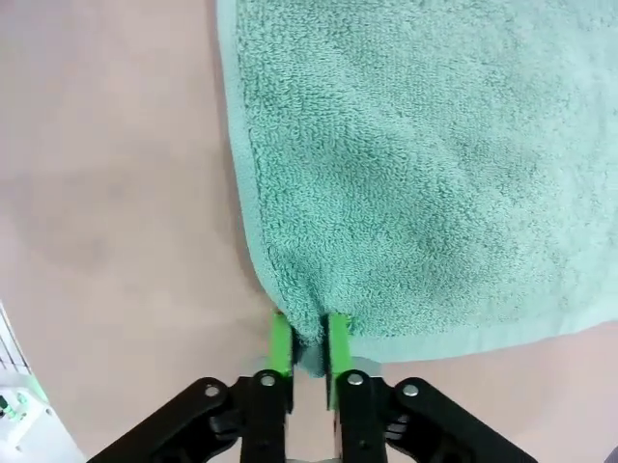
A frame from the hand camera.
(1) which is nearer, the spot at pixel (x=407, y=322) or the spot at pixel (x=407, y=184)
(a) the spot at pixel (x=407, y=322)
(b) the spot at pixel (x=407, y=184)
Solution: b
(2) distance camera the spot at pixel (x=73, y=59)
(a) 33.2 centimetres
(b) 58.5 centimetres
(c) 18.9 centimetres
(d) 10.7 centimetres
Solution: d
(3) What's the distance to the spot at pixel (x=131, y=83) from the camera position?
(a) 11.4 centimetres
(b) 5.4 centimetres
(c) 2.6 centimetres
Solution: a
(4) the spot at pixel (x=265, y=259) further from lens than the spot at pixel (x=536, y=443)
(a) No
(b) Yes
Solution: a
